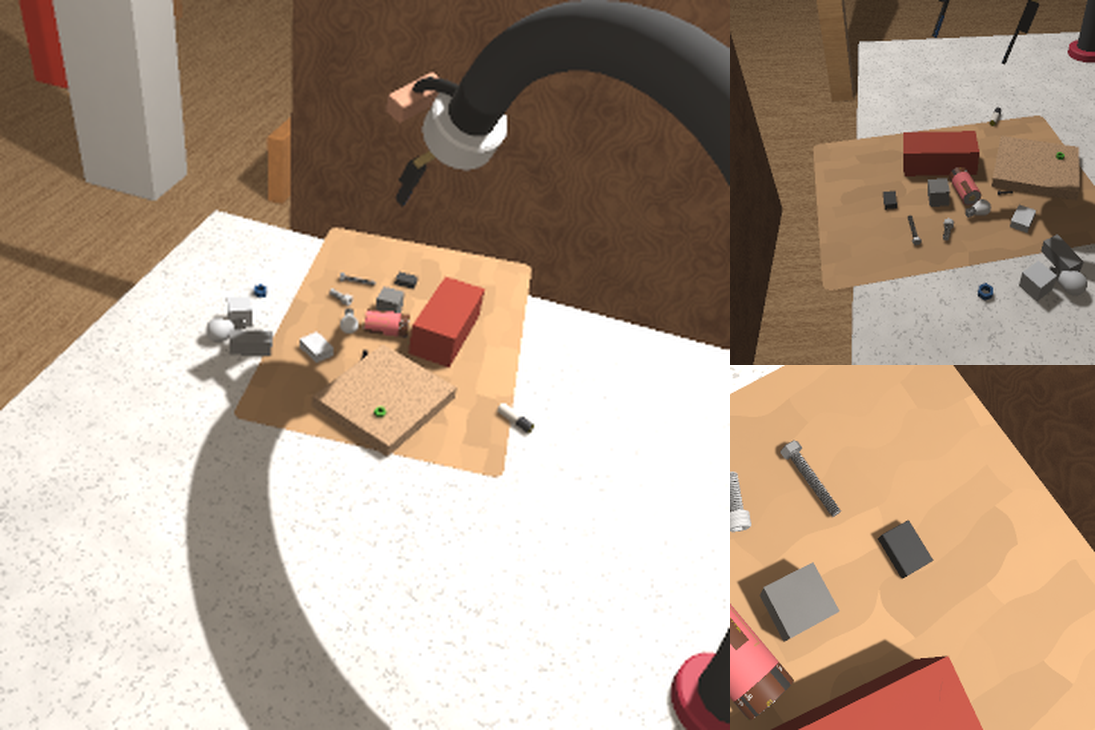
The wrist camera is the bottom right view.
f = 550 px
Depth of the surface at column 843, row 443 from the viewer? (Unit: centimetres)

Depth: 36.9 centimeters.

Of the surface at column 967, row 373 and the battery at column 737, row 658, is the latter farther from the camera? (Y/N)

N

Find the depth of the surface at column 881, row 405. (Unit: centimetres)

It's 38.5 centimeters away.

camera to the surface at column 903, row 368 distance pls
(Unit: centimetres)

About 39.8 centimeters.

